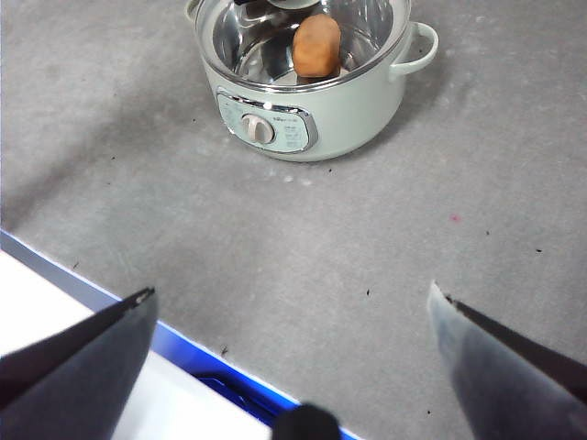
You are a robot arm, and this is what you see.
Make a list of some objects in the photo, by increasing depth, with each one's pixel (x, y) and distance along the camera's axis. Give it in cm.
brown potato: [316, 41], 48.8 cm
light green electric pot: [245, 49], 54.4 cm

